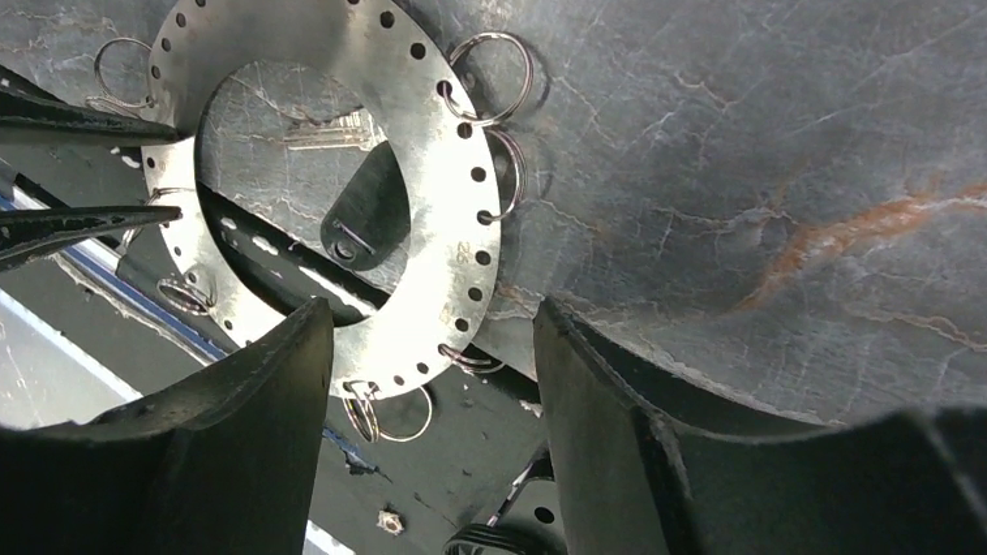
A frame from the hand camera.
**Question:** How far is the perforated metal disc located at <443, 190> displaced sideways from the gripper fingers (inches)?
**Answer:** right by 0.1

**Question:** The perforated metal disc located at <443, 190> is how far from the camera (inches)?
**Answer:** 6.1

